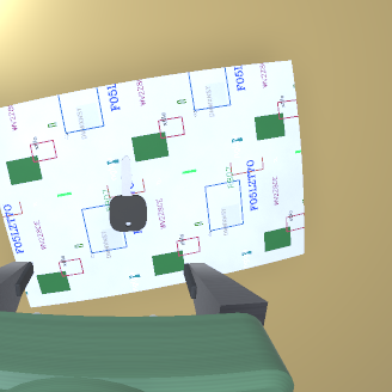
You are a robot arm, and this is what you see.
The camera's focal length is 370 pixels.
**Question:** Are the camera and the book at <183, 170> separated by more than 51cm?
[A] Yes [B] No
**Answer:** B

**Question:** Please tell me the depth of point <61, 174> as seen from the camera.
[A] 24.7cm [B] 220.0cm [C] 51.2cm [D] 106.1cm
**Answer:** A

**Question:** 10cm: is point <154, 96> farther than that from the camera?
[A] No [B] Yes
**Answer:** B

